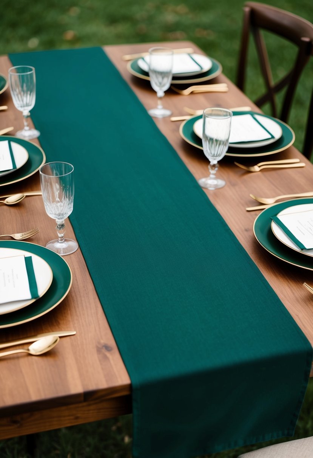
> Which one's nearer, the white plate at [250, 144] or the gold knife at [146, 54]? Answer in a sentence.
That would be the white plate.
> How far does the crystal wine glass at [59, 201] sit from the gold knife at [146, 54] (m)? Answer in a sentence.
I'd say 1.0 m.
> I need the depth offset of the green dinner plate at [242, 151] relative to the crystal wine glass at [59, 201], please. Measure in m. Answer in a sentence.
It's 0.3 m deeper.
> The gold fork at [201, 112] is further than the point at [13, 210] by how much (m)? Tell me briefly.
Estimated 0.4 m.
